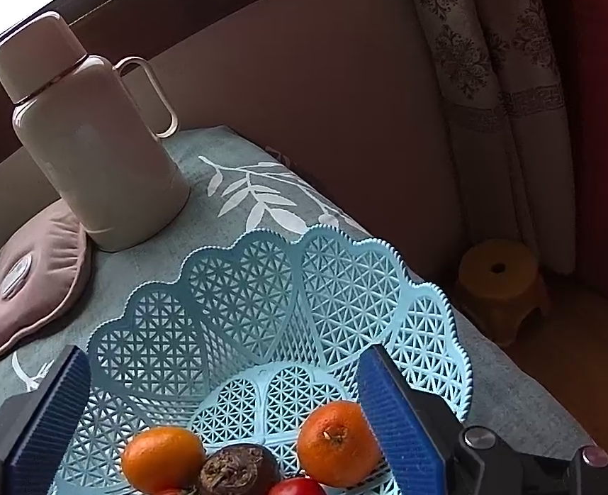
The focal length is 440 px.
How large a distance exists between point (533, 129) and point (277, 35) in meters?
0.529

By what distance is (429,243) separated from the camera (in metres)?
1.061

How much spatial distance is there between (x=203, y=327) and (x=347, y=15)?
0.668 meters

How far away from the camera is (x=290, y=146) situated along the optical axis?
0.774m

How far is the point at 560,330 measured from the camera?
2.928 ft

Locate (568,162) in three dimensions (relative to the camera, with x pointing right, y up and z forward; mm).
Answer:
(569, 169, 787)

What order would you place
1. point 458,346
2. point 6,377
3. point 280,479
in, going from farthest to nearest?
point 6,377, point 280,479, point 458,346

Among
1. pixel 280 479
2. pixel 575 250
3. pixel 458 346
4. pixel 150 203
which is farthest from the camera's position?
pixel 575 250

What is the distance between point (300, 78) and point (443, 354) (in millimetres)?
652

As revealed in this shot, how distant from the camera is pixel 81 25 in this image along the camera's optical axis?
1.706 feet

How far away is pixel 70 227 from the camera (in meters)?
0.435

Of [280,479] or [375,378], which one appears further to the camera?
[280,479]

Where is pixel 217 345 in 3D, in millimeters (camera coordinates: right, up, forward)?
(-53, -61, 264)

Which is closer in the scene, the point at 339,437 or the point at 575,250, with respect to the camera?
the point at 339,437

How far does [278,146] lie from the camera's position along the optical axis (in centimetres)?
76.1

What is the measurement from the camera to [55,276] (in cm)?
36.1

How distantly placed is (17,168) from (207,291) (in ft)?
1.642

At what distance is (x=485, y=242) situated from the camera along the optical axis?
100.1 centimetres

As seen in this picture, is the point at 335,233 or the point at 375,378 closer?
the point at 375,378

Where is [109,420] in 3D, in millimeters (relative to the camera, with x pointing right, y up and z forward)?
(-111, -104, 224)

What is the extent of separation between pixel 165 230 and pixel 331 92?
48.2 centimetres

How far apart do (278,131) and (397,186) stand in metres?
0.317

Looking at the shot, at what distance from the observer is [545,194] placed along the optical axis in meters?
0.841
